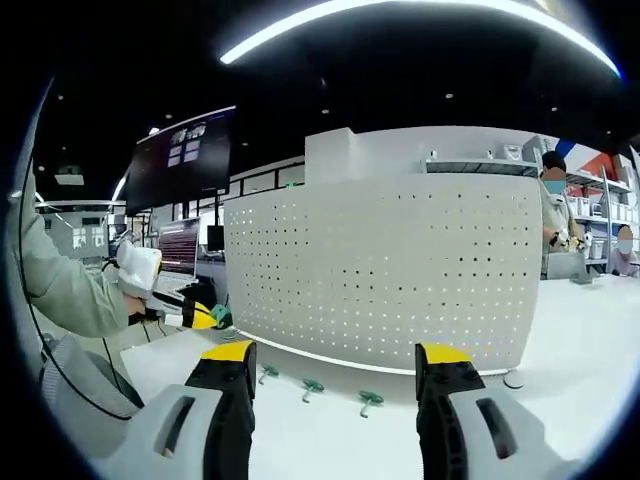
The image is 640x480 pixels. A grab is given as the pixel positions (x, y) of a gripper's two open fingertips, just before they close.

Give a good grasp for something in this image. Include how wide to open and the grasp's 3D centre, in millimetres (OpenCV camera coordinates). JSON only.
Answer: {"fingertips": [[264, 380], [281, 365]], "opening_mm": 60, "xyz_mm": [-115, 252, 357]}

